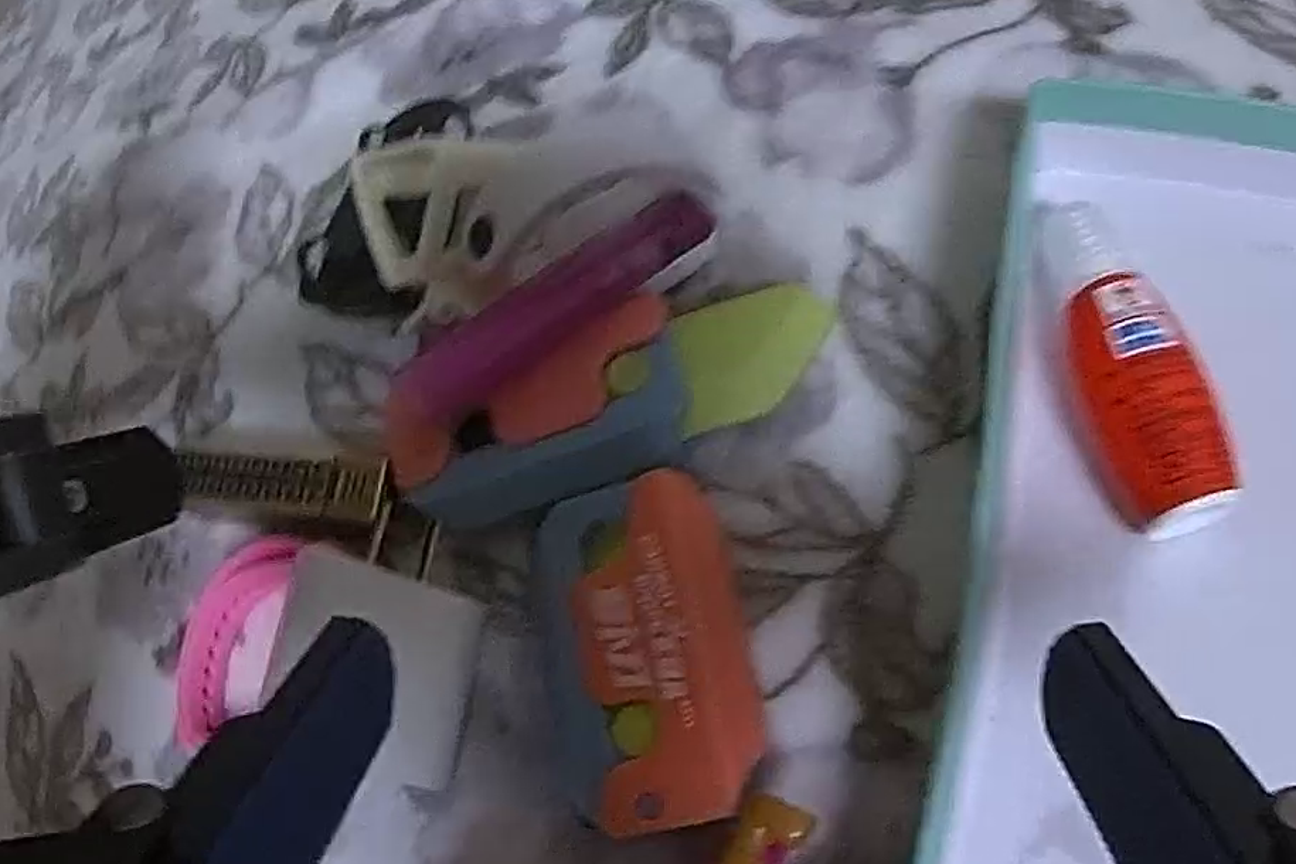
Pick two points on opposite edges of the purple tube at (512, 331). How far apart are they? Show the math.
Physical size ≈ 8.1 cm
Endpoints: (402, 412), (695, 199)
Size in pixels = sqrt((695 - 402)^2 + (412 - 199)^2) = 362 px
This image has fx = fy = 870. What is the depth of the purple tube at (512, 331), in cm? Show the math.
Depth = focal length * physical size / size in pixels = 870 * 8.1 / 362 = 19.5 cm
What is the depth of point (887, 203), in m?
0.212
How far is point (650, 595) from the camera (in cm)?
15.9
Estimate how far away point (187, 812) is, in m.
0.065
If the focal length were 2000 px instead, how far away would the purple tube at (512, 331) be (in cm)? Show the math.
Depth = focal length * physical size / size in pixels = 2000 * 8.1 / 362 = 44.8 cm
